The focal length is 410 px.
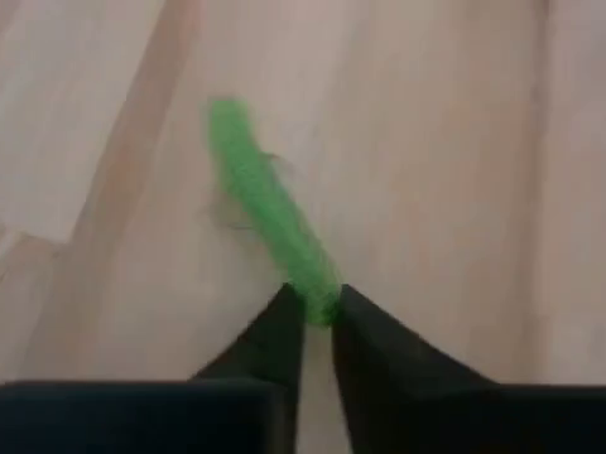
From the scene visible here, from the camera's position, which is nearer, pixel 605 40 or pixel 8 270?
pixel 8 270

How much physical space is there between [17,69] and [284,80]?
0.277 ft

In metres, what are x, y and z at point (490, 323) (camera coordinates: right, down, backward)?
(0.054, 0.028, -0.120)

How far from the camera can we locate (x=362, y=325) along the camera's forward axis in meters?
0.079

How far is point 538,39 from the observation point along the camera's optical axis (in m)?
0.151

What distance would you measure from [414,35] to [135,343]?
0.135m

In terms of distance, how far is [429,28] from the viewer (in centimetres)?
14.7

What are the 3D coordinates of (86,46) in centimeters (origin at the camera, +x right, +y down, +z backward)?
(-7.0, -5.9, -12.9)

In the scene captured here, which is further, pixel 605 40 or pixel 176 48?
pixel 605 40

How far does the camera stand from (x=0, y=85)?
12.2 cm

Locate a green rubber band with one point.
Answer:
[261, 201]

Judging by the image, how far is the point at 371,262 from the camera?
0.396 ft

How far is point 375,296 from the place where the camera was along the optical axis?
4.65 inches

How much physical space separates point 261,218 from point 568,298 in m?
0.095

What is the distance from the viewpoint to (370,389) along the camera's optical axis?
0.235ft

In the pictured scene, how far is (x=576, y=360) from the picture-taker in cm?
12.0

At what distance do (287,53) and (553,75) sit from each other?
0.094 meters
